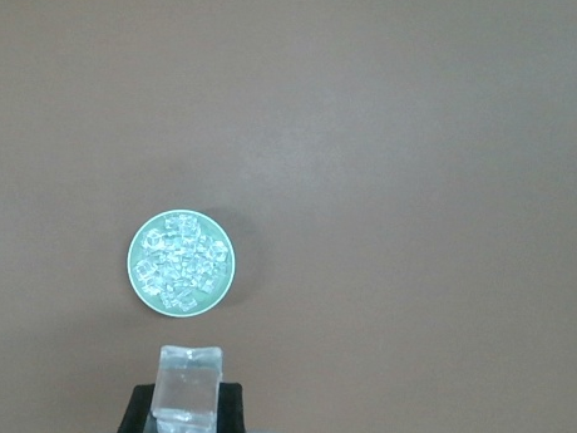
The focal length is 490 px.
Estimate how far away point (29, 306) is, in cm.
66.5
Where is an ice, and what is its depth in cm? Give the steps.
Position in the image: (188, 373)
Edge pixels: (156, 388), (217, 394)
Size in pixels = sqrt((217 - 156)^2 + (394 - 388)^2) = 61 px
True size ≈ 1.9 cm
Distance from the camera = focal length * true size / size in pixels = 490 * 1.9 / 61 = 15.3 cm
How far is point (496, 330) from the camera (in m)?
0.653
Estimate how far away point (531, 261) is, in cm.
64.9
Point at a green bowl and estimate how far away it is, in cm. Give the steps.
Position in the image: (206, 300)
Edge pixels: (127, 263), (235, 263)
Size in pixels = 235 - 127 = 108 px
True size ≈ 13.6 cm
Distance from the camera = focal length * true size / size in pixels = 490 * 13.6 / 108 = 61.7 cm
